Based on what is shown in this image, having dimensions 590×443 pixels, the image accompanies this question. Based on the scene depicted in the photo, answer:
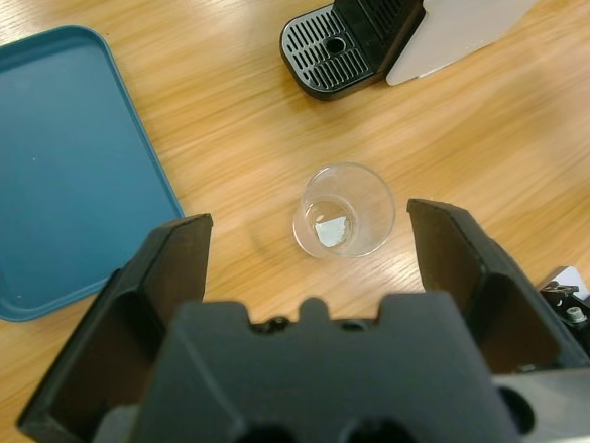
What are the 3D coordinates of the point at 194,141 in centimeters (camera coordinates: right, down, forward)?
(-9.6, -7.6, 29.5)

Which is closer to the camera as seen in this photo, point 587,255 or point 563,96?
point 587,255

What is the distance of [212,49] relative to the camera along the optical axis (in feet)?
1.03

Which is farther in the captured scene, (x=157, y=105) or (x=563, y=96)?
(x=563, y=96)

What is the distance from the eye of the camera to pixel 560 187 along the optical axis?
346 mm

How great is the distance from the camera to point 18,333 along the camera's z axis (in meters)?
0.24

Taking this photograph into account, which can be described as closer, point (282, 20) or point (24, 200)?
point (24, 200)

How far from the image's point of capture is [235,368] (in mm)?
46

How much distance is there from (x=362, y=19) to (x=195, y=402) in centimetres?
33.4

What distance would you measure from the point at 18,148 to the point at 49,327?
15.9cm

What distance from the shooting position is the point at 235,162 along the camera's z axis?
297mm

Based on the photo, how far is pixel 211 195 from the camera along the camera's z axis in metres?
0.29

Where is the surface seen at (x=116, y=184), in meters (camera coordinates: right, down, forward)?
(-0.161, -0.033, 0.277)

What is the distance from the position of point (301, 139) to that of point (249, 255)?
12.9cm

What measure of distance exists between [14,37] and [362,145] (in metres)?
0.35

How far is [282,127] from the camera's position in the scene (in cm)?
31.0

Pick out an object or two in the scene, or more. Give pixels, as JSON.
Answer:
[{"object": "empty glass", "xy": [345, 209]}]

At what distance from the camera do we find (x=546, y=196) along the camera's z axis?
0.34 meters
